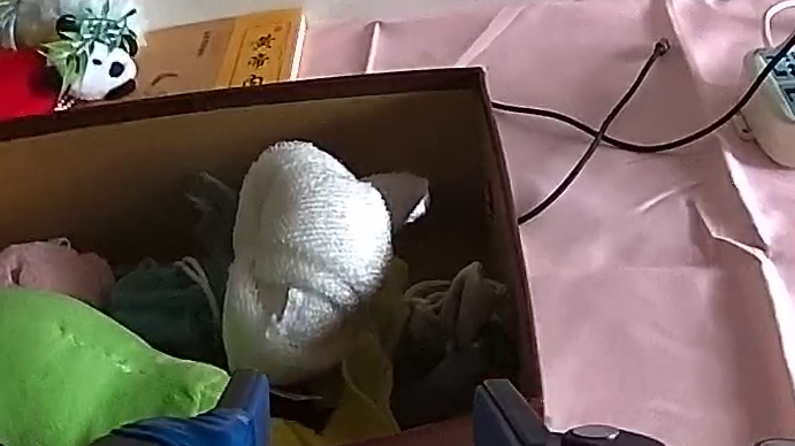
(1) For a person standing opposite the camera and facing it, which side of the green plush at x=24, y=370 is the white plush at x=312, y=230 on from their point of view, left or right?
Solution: left
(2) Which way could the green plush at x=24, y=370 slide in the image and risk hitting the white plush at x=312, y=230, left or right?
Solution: right
